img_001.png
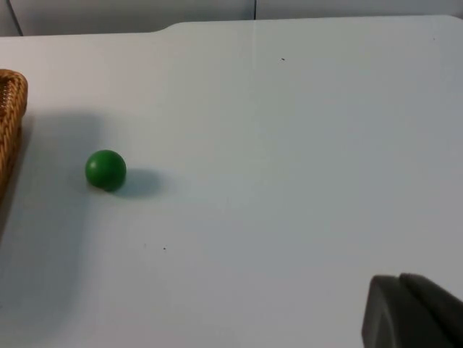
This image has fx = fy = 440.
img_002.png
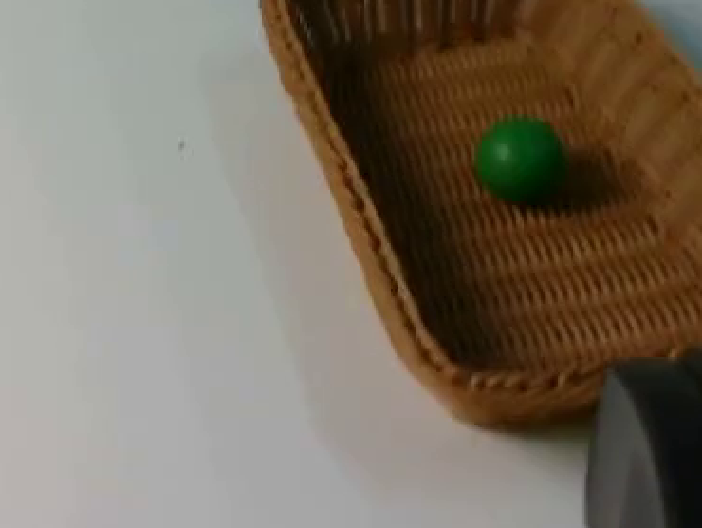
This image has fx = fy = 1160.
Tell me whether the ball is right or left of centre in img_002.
Right
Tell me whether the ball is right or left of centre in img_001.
Left
